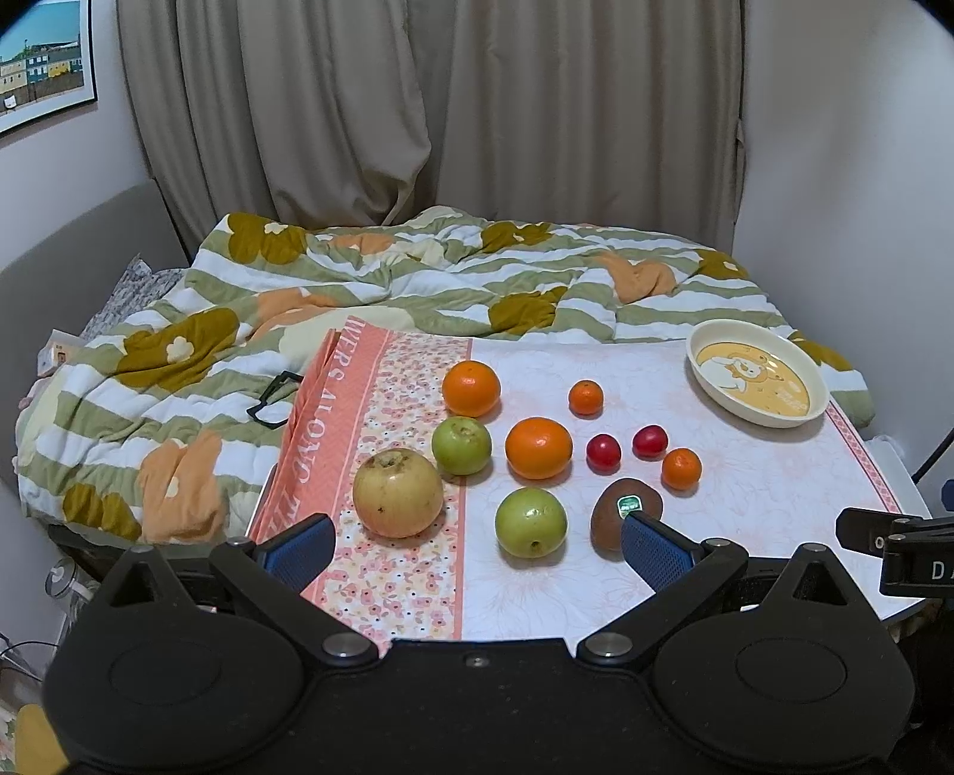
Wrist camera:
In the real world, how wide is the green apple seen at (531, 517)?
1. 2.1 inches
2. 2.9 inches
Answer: 1. 2.1 inches
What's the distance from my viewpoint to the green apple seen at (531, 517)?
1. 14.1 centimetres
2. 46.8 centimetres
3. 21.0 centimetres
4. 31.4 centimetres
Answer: 4. 31.4 centimetres
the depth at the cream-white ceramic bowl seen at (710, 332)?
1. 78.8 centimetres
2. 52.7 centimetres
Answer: 2. 52.7 centimetres
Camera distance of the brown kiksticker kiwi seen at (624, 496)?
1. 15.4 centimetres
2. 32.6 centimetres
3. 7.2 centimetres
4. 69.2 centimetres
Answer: 2. 32.6 centimetres
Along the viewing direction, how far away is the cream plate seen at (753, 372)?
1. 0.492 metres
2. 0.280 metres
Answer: 1. 0.492 metres
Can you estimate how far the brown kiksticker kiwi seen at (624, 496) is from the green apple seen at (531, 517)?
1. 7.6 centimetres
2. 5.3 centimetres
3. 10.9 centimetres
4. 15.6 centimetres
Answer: 1. 7.6 centimetres
